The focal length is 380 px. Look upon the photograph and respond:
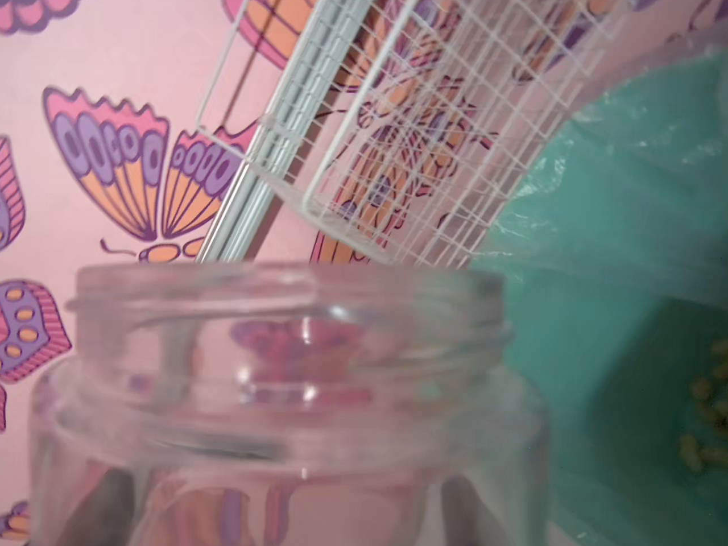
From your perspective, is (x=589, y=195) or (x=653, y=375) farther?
(x=653, y=375)

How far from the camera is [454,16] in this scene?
35.8cm

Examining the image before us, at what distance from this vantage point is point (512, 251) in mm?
265

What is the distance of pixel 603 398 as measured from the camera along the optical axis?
1.112ft

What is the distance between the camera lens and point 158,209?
0.295 metres

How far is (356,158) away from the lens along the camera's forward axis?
36.0cm

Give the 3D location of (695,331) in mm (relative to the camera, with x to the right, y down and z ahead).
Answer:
(257, 45, 365)

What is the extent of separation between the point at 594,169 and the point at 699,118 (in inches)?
1.79

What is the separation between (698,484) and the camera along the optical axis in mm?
359

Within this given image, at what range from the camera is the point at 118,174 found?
0.277m

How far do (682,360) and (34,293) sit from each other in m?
0.540

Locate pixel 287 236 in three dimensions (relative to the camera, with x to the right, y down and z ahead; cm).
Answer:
(-7.3, -3.1, 34.9)

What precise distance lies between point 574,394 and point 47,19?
0.460 meters

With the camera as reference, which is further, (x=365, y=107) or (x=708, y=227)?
(x=365, y=107)

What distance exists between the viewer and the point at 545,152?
25.9 centimetres

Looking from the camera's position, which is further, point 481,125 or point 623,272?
point 481,125

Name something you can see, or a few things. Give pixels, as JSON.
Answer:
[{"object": "raised jar", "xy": [289, 440]}]

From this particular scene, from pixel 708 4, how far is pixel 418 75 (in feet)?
0.986
